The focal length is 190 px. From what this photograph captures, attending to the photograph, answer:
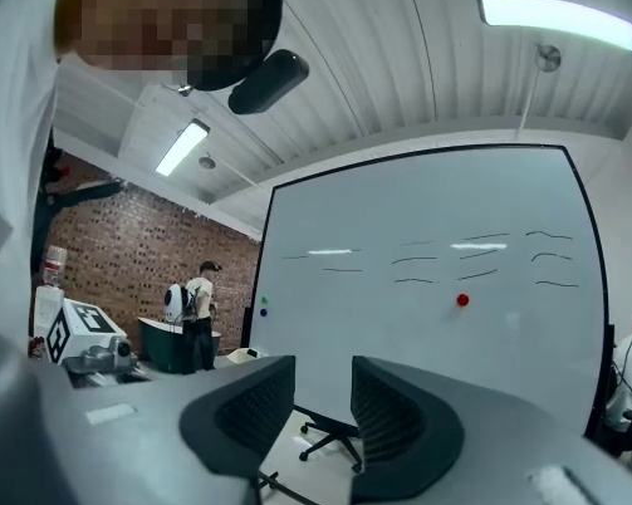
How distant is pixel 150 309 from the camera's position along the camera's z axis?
196.5 cm

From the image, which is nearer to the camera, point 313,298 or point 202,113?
point 313,298

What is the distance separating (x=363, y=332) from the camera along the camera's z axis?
46.6cm

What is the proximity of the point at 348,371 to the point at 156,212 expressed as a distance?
285.3 cm

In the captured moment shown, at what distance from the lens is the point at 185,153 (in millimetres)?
1458

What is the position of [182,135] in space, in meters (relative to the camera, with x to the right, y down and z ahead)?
(-1.097, -0.982, 1.260)

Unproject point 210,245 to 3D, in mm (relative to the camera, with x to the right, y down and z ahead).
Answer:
(-1635, -120, 2741)

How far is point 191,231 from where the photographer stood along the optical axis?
8.186 feet

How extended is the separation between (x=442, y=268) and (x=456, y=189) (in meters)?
0.233

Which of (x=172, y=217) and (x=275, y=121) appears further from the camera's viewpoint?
(x=172, y=217)

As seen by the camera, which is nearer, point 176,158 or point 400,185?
point 400,185

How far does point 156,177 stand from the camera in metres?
2.018

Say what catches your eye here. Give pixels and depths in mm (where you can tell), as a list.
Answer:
- upright whiteboard (420, 359): 378 mm
- office chair (326, 430)
- small red magnet (463, 300): 371 mm

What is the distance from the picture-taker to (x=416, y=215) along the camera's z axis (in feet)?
1.594

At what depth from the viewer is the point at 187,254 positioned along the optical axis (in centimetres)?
245.3

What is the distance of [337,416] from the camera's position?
419 millimetres

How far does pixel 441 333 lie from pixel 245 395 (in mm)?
470

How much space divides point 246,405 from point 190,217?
3.057m
